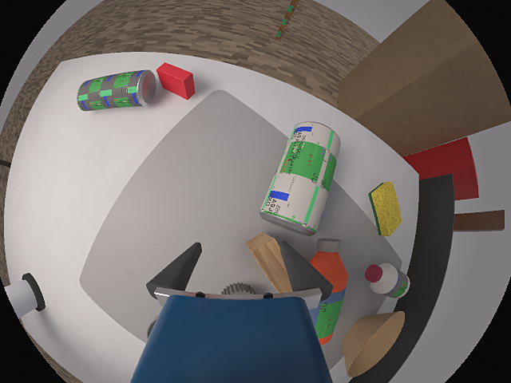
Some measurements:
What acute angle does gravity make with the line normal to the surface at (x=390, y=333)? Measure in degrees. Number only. 62
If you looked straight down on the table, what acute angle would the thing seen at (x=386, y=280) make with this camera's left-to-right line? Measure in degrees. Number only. 29
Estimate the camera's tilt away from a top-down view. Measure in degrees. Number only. 14
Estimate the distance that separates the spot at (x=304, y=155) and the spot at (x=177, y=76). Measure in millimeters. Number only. 181
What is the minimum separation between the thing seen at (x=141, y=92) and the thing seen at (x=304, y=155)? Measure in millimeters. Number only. 195
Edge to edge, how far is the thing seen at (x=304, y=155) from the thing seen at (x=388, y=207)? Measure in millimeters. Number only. 116
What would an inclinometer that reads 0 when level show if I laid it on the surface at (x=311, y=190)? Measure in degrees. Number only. 3
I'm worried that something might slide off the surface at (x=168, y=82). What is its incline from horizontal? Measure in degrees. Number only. 90
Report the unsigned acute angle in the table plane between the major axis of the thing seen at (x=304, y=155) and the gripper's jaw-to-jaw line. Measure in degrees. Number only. 65
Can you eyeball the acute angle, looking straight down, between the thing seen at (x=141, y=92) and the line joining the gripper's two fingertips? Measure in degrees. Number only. 6
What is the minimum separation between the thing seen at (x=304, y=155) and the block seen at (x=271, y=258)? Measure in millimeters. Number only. 15
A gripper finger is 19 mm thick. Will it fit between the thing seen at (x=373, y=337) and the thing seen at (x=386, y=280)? yes
